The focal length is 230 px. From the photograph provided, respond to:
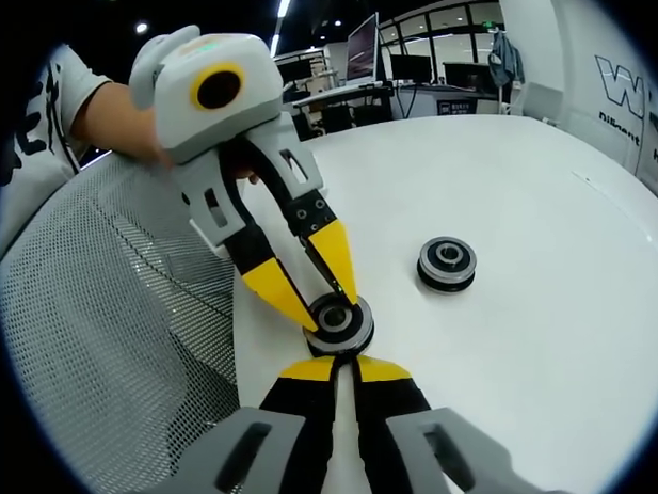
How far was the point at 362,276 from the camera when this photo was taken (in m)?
0.168

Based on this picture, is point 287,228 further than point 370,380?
Yes

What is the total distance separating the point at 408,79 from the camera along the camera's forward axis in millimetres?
1903

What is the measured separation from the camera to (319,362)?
0.320 ft

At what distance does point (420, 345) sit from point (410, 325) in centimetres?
1.5

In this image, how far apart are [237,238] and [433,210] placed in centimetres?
18.4

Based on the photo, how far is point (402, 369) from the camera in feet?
0.287

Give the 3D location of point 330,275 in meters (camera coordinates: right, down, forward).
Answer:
(0.001, 0.016, 0.128)

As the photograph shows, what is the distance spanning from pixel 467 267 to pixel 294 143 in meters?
0.135

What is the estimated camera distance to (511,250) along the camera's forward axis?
0.480ft

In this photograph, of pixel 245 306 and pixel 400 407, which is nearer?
pixel 400 407

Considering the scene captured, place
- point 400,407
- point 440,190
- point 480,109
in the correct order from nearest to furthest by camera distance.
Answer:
point 400,407, point 440,190, point 480,109

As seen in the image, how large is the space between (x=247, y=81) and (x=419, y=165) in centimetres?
27.9

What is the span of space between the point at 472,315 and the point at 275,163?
0.154 meters

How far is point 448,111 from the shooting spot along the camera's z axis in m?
1.588

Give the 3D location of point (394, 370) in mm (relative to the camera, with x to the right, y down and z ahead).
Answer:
(29, 56, 87)

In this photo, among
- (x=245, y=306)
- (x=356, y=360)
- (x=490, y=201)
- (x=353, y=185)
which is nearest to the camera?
(x=356, y=360)

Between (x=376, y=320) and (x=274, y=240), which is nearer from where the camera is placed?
(x=376, y=320)

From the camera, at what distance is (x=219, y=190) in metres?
0.113

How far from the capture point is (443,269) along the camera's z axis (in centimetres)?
13.3

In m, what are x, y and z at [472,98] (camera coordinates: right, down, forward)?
(1.324, -1.404, 1.444)

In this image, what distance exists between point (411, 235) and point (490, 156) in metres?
0.269

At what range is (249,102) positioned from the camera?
84 mm
